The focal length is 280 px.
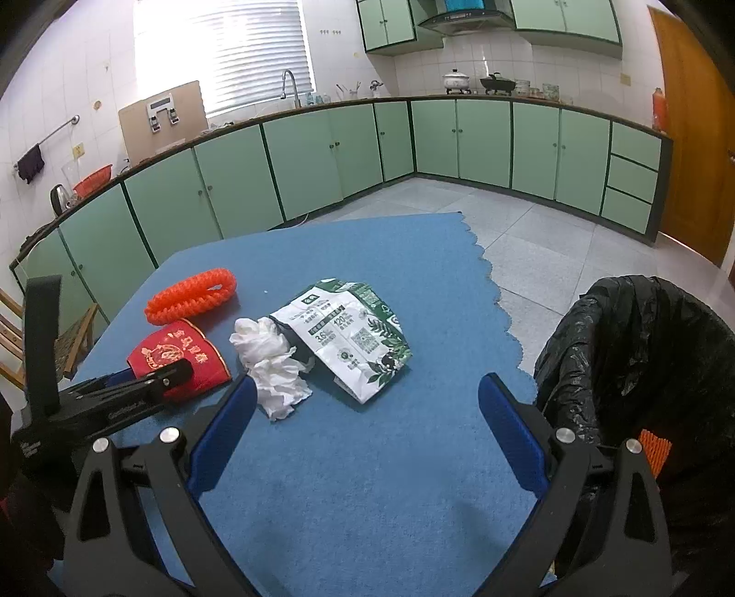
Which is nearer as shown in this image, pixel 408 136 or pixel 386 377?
pixel 386 377

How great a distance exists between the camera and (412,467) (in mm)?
145

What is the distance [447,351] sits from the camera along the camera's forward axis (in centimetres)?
20.9

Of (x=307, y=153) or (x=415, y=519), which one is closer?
(x=415, y=519)

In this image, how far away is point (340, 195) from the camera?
74.46 inches

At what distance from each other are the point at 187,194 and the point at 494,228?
168.3cm

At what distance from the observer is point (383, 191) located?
2.09m

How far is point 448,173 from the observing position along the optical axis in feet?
6.86

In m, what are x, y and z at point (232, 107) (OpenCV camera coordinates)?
(-0.977, -1.374, 1.476)

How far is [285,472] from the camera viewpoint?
148mm

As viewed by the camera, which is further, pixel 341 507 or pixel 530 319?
pixel 530 319

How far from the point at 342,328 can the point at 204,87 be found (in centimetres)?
214.5

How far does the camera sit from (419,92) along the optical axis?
2229 mm

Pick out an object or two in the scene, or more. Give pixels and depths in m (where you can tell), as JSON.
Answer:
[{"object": "carton", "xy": [354, 340], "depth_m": 0.196}, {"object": "tissue", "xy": [271, 363], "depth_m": 0.185}, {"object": "black bag", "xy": [643, 349]}]

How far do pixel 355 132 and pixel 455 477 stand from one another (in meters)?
2.06

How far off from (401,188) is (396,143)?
0.40 meters

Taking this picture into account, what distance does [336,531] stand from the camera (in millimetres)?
118

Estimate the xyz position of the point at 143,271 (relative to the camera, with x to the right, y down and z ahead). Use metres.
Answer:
(-1.218, -0.154, 1.151)
